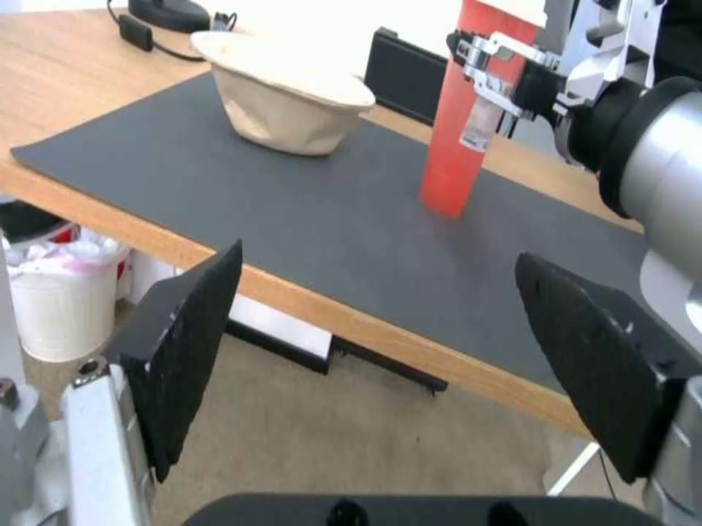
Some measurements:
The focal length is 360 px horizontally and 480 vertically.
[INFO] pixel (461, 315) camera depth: 11.9 in
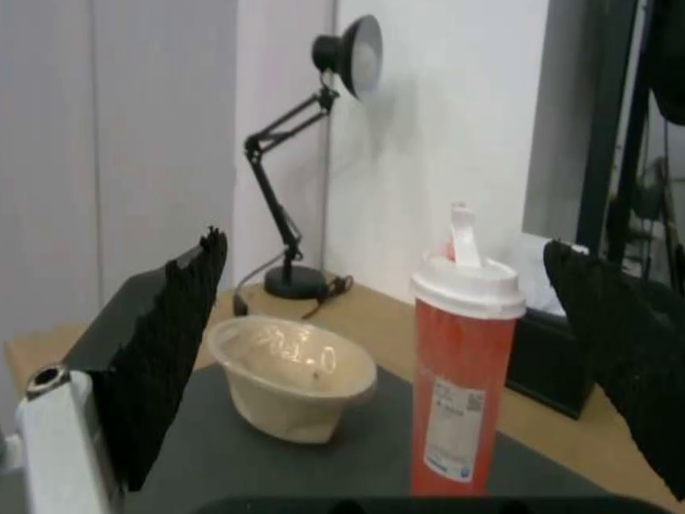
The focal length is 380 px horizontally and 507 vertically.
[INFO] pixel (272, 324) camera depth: 20.2 in
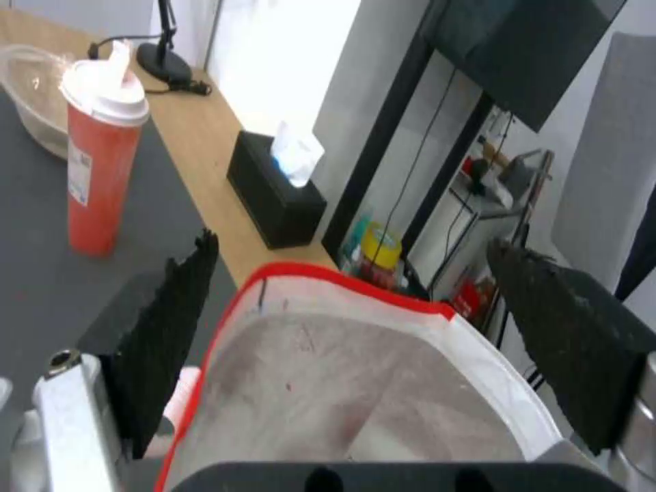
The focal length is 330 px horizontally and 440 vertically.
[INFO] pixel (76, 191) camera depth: 16.6 in
